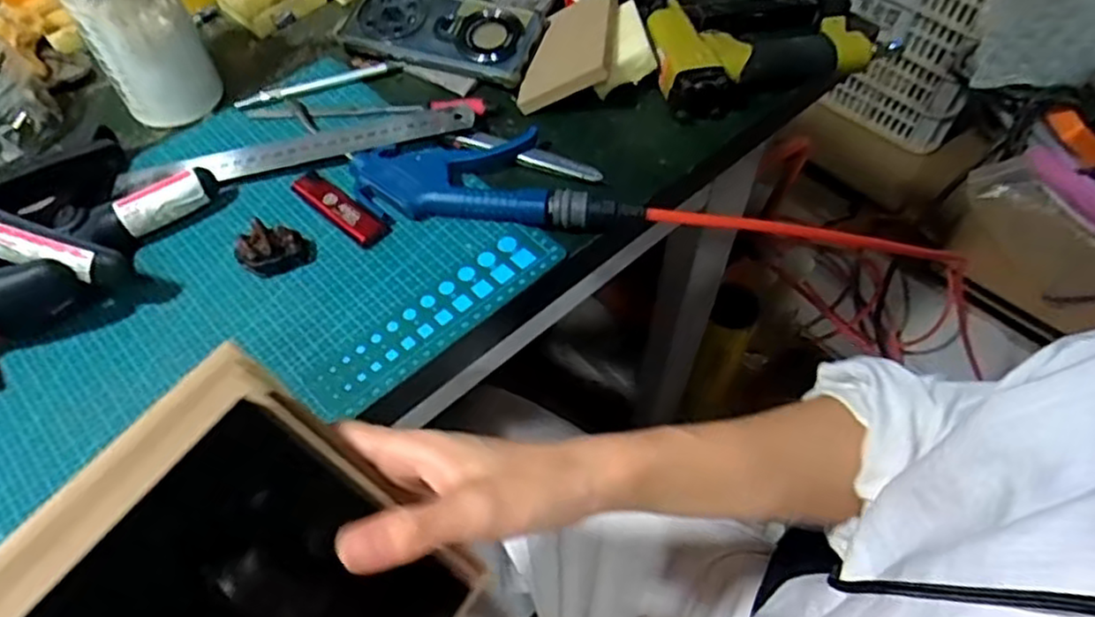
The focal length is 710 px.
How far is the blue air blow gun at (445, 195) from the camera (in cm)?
52.0
